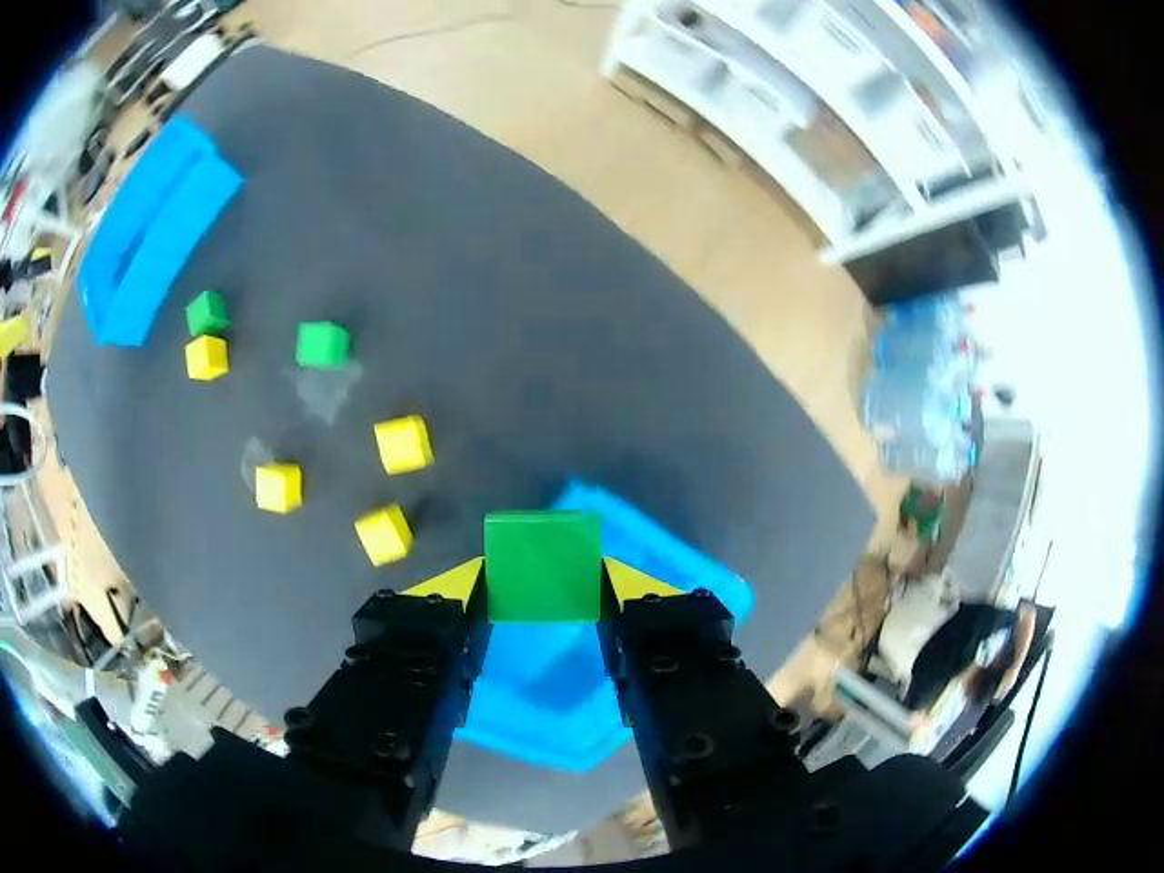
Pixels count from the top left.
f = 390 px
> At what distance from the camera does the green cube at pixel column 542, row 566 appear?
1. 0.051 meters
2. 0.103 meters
2
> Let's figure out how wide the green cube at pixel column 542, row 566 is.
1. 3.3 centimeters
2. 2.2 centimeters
1
